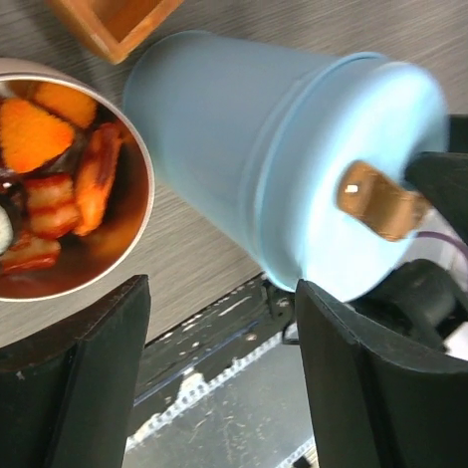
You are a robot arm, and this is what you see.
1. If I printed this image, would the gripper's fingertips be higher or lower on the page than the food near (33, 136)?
In the image, the gripper's fingertips appear lower than the food near (33, 136).
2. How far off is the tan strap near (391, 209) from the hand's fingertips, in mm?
I estimate 68 millimeters.
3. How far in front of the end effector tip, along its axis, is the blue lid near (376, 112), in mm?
The blue lid near (376, 112): 43 millimeters.
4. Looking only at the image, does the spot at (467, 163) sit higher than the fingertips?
Yes.
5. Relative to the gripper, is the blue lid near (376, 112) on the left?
no
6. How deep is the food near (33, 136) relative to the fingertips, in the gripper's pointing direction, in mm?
Looks like 75 millimeters.
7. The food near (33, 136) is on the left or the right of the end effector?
Left for the food near (33, 136).
